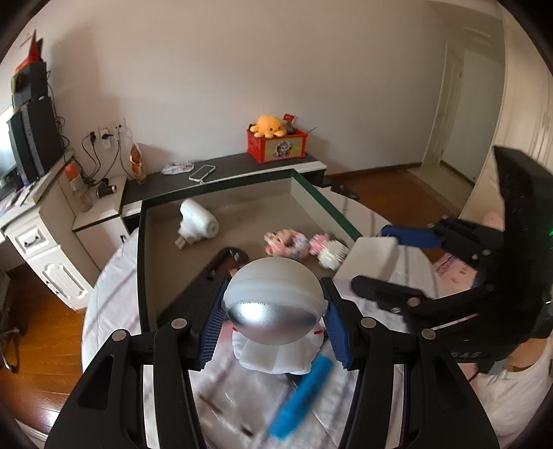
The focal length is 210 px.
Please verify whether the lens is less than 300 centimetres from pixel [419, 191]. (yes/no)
yes
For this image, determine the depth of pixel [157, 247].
29.7 centimetres
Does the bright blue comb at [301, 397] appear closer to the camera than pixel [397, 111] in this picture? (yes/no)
yes
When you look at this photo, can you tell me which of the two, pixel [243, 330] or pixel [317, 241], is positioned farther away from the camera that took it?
pixel [317, 241]
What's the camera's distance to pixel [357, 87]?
135.7 centimetres
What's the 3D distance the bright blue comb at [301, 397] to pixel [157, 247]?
28.3 centimetres
